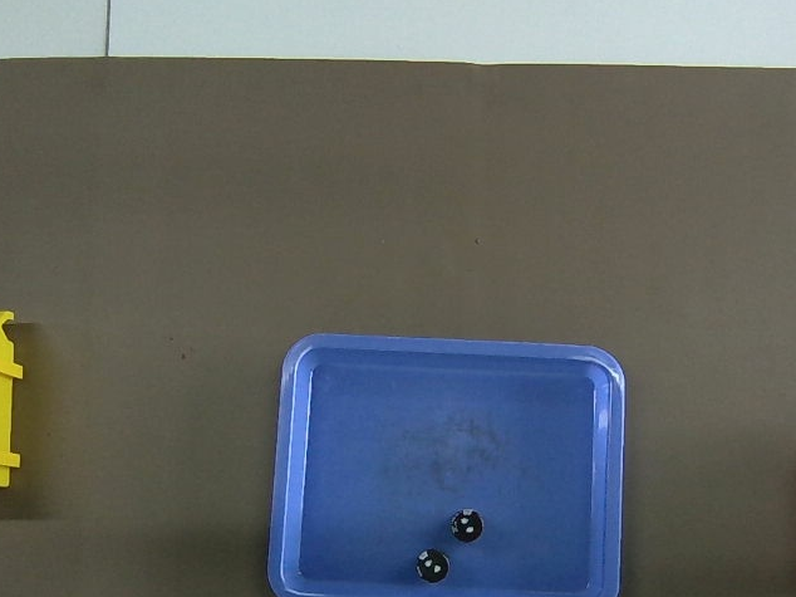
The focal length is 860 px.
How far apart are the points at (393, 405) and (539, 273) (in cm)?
20.1
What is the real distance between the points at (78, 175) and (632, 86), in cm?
57.9
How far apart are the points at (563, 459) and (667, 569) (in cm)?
14.8
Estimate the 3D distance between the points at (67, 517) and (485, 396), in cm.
42.7
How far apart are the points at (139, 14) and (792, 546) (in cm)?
86.7
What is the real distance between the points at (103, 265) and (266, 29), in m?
0.30
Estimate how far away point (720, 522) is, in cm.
84.6
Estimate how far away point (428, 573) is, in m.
0.79
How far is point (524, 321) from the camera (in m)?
0.87
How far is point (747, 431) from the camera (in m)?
0.86
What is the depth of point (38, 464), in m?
0.85
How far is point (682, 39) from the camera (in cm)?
90.6
